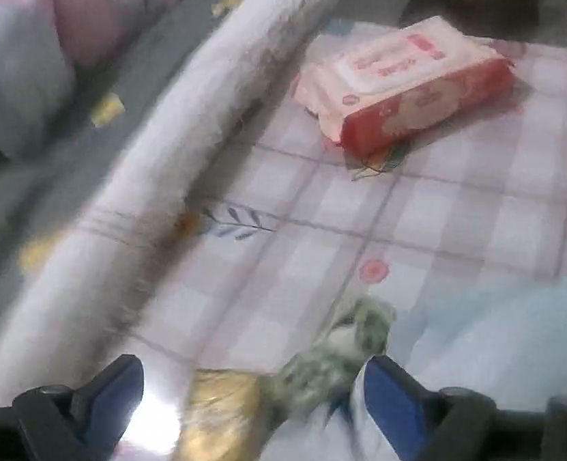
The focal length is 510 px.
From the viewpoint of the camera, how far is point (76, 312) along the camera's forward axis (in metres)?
0.38

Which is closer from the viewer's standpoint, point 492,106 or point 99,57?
point 492,106

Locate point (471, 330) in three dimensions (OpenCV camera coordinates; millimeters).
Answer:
(91, 47, 231)

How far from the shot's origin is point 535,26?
1293 millimetres

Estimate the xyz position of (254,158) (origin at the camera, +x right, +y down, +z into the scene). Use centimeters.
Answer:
(-2.9, -7.1, 50.0)

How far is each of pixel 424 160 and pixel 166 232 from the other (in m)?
0.23

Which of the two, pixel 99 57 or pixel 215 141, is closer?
pixel 215 141

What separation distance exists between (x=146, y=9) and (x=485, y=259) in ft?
2.25

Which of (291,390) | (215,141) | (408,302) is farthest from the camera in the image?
(215,141)

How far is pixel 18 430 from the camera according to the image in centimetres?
7.4

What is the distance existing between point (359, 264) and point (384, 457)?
0.20m

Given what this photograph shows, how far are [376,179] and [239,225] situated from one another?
0.414 feet

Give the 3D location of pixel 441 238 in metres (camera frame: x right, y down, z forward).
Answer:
(0.121, 0.005, 0.380)

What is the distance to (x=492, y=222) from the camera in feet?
1.23

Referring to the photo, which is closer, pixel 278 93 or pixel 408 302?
pixel 408 302

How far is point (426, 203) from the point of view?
407 millimetres

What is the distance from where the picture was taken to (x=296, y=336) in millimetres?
365

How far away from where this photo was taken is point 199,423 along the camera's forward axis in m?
0.31

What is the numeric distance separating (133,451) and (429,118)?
37.2 centimetres

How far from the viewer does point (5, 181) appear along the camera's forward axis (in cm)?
58.8

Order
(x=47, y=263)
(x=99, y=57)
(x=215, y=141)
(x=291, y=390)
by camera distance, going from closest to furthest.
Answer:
(x=291, y=390) < (x=47, y=263) < (x=215, y=141) < (x=99, y=57)

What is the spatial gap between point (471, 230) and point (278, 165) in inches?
7.73

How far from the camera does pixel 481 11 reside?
1.24m
